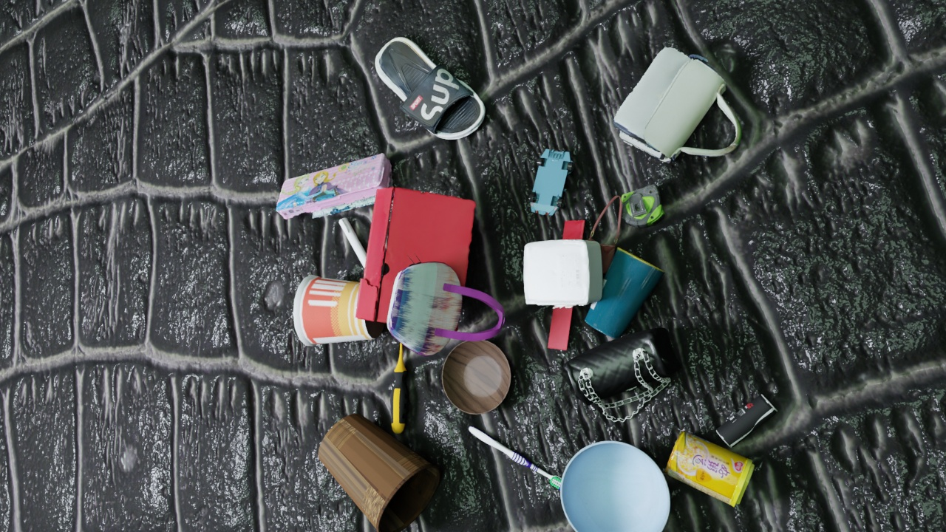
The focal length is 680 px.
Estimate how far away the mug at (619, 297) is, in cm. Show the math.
Endpoints: (642, 259), (603, 334)
Actual size ≈ 12.6 cm
Size in pixels = sqrt((642 - 603)^2 + (334 - 259)^2) = 85 px
Depth = focal length * actual size / size in pixels = 680 * 12.6 / 85 = 100.8 cm
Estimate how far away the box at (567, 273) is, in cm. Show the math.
Endpoints: (523, 273), (602, 273)
Actual size ≈ 11.9 cm
Size in pixels = 602 - 523 = 79 px
Depth = focal length * actual size / size in pixels = 680 * 11.9 / 79 = 102.4 cm
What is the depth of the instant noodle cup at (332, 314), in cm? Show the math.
Endpoints: (293, 324), (383, 324)
Actual size ≈ 15.6 cm
Size in pixels = 383 - 293 = 90 px
Depth = focal length * actual size / size in pixels = 680 * 15.6 / 90 = 117.9 cm
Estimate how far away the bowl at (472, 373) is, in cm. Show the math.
Endpoints: (476, 341), (476, 414)
Actual size ≈ 11.9 cm
Size in pixels = 414 - 341 = 73 px
Depth = focal length * actual size / size in pixels = 680 * 11.9 / 73 = 110.8 cm
